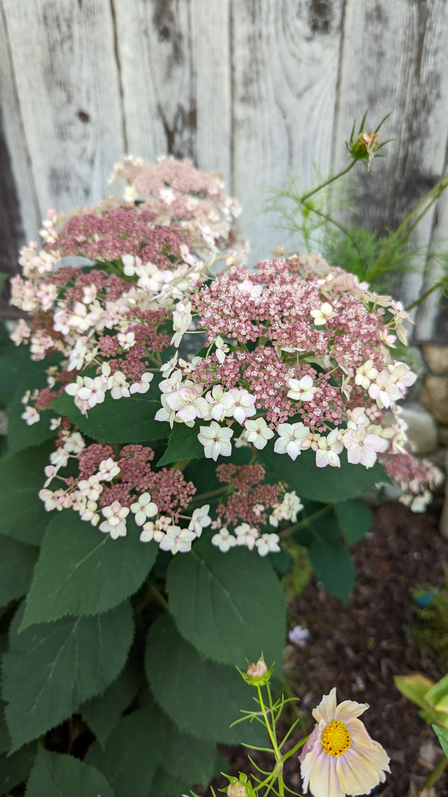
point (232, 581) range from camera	444 mm.
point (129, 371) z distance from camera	373 mm.
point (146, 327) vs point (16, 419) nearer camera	Point (146, 327).
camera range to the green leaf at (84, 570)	404 mm.
